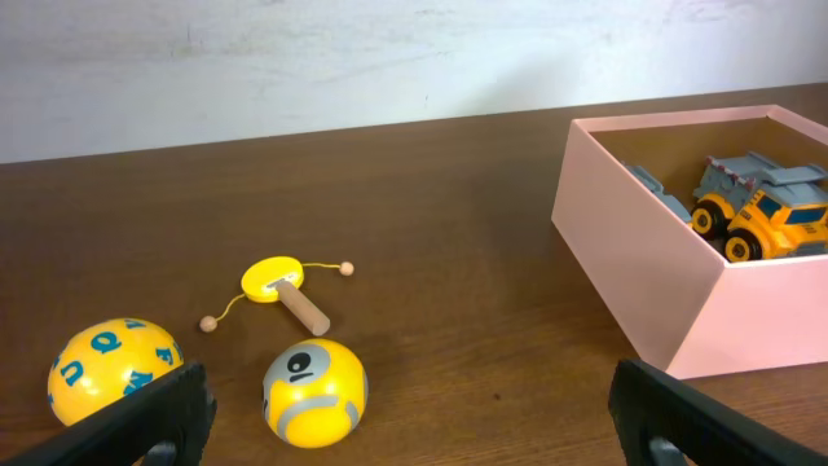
> If this photo were printed as a transparency, would the yellow ball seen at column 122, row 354 appear on the left or right when viewed face-down?
Right
> Swiping the toy vehicle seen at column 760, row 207 away from the gripper: right or left, from the camera's view?
Right
> Would the toy vehicle be on the right or left hand side of a person looking over the camera's shoulder?
Right
> For a person standing where the camera is and facing the same way, which hand, left or right, is farther from the yellow ball?
Right
> Which of the toy vehicle or the yellow ball would a ball rolled straight from the camera at constant speed hit first, if aimed at each in turn?
The yellow ball
> If the camera focused exactly on the toy vehicle, would the yellow ball be blurred because it lies in front of the focus or behind the focus?
In front of the focus
